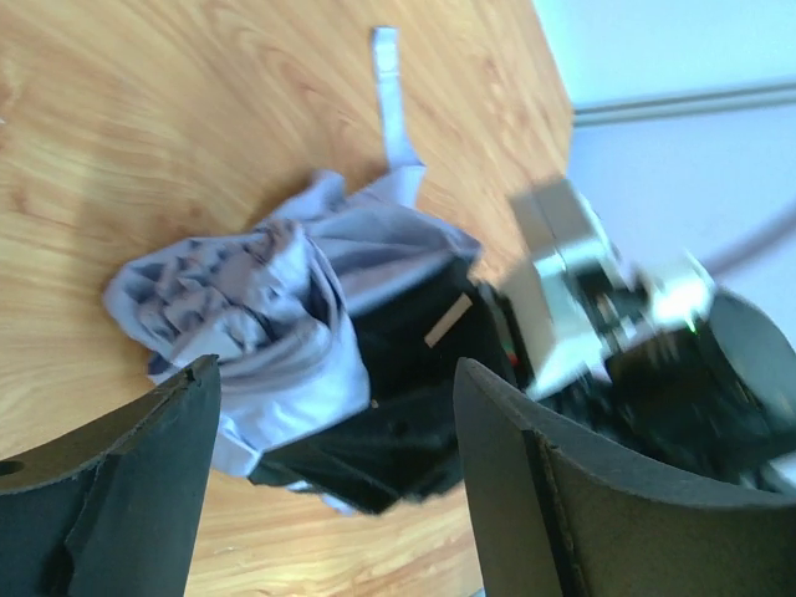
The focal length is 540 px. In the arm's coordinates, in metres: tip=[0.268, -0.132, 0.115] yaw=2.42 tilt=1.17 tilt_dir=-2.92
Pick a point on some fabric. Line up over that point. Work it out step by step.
Fabric: at (249, 297)
Going straight down, the gripper lands at: (105, 335)
Gap right in the picture ~ 0.013 m
Gap up in the picture ~ 0.017 m
Picture right, in the arm's axes = (cos(yaw), sin(yaw)) = (cos(2.42), sin(2.42)) = (-0.751, 0.661)
Picture up, in the arm's axes = (-sin(yaw), cos(yaw)) = (-0.661, -0.751)
Move = gap right * picture right + gap up * picture up = 0.013 * (-0.751, 0.661) + 0.017 * (-0.661, -0.751) = (-0.021, -0.004) m
Goal = tip + move = (0.268, -0.132) + (-0.021, -0.004) = (0.247, -0.136) m
Distance to move = sqrt((-0.021)**2 + (-0.004)**2) = 0.021 m
Lined up before moving (within 0.02 m)? 0.021 >= 0.02, so no
